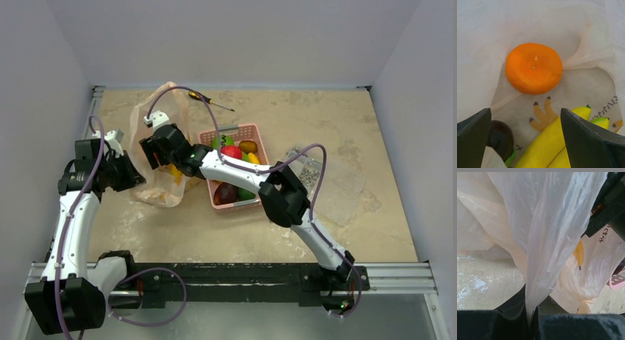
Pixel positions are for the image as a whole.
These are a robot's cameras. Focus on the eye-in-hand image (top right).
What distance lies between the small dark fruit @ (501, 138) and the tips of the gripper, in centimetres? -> Roughly 6.8 centimetres
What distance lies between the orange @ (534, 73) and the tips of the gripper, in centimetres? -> Roughly 11.0 centimetres
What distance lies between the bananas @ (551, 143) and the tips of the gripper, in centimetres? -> Roughly 8.4 centimetres
